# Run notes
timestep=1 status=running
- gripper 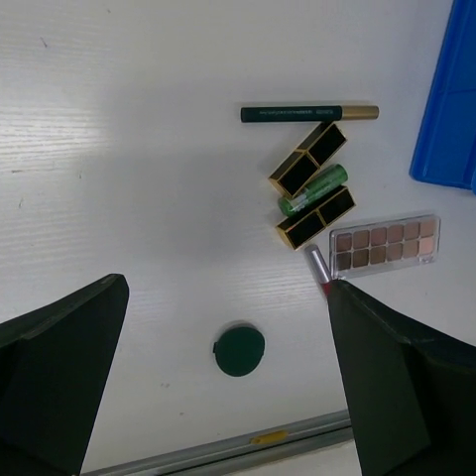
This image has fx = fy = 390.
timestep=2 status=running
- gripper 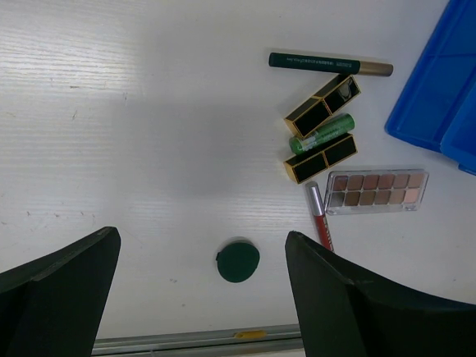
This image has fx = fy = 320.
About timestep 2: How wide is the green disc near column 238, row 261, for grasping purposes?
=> 5.5 cm
